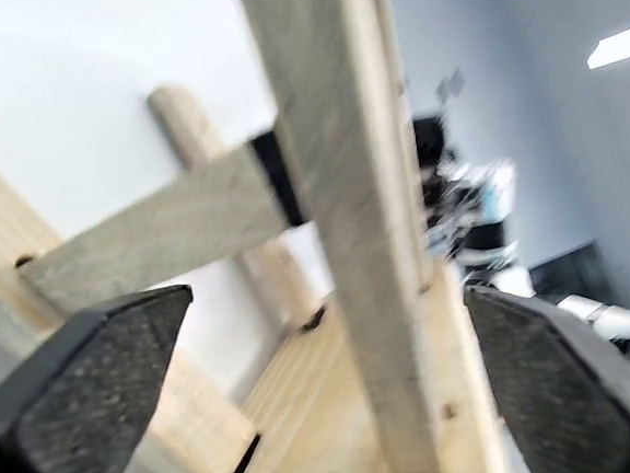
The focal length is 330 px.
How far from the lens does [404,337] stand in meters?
0.08

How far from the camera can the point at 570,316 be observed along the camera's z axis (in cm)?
6.3

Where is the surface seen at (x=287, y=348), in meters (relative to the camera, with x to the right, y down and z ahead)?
(-0.023, 0.093, 0.266)

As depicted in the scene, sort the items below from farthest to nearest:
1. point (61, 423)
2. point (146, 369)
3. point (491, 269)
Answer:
point (491, 269) > point (146, 369) > point (61, 423)

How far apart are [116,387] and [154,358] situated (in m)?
0.01

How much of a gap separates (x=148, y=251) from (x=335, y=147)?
0.07 m

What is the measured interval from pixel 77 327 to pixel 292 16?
6.7 centimetres

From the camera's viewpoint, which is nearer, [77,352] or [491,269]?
[77,352]

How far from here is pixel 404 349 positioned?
0.08m

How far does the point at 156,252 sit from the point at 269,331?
0.18 m

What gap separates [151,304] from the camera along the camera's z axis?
0.08 m

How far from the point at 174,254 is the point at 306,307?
19.8cm

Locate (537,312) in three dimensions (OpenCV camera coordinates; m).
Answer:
(0.044, 0.015, 0.064)

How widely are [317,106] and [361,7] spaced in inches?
0.72

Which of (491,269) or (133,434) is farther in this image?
(491,269)

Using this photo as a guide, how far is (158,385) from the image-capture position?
3.06 inches

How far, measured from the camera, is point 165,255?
10.5cm

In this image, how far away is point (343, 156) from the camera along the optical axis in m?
0.07

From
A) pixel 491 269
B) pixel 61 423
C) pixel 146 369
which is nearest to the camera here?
pixel 61 423

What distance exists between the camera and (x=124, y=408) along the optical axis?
0.07 metres

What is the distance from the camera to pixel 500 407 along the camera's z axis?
0.07 metres

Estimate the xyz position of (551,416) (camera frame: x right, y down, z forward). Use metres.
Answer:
(0.043, 0.033, 0.057)

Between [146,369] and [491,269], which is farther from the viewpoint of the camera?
[491,269]
